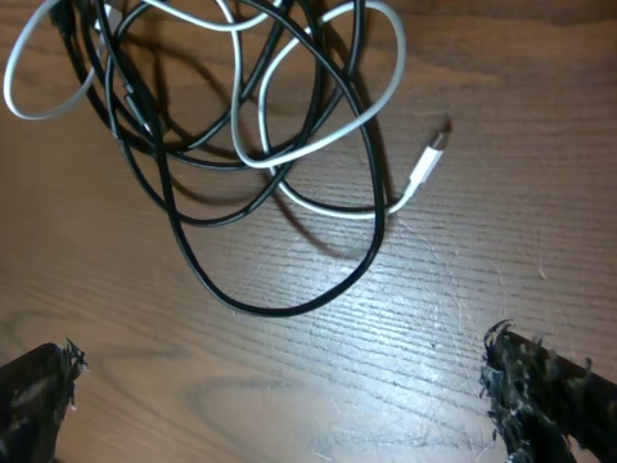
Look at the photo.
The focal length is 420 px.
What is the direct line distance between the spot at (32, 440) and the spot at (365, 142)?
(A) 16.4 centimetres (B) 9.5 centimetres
A
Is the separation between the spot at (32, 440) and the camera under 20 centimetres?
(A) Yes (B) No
A
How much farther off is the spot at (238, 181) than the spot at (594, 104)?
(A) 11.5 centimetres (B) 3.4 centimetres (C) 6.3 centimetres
C
